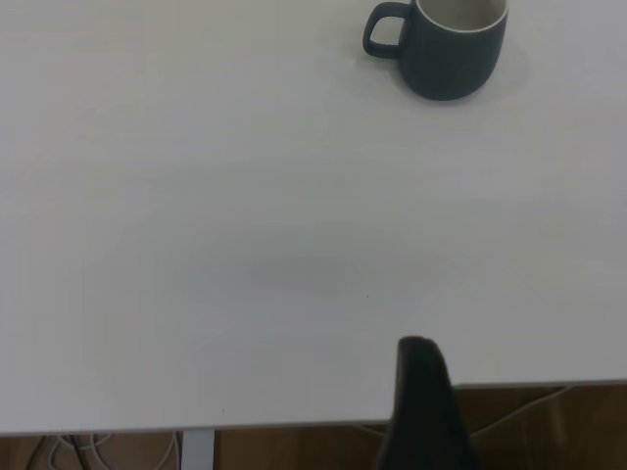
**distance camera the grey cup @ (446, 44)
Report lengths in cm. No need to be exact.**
51 cm

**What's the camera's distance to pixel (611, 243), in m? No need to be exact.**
0.52 m

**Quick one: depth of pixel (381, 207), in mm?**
534 mm

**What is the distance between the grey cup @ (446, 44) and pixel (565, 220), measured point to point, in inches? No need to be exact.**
7 in

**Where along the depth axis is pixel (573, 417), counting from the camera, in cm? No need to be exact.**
128 cm

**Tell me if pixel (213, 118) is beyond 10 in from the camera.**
Yep

